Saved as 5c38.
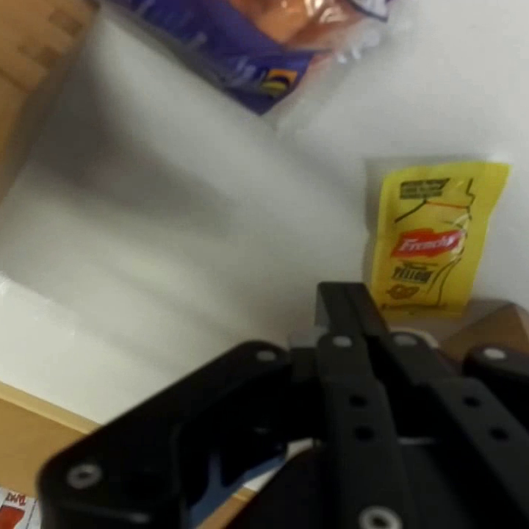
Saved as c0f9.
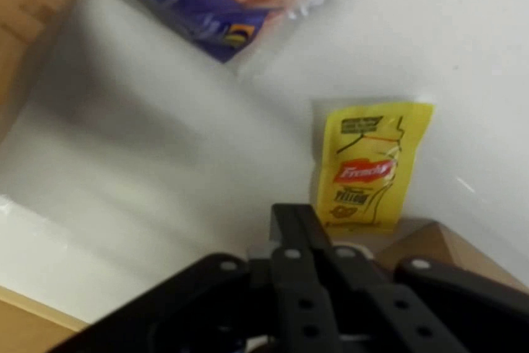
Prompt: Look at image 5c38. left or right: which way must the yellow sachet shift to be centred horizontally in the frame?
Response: left

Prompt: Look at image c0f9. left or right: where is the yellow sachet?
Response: right

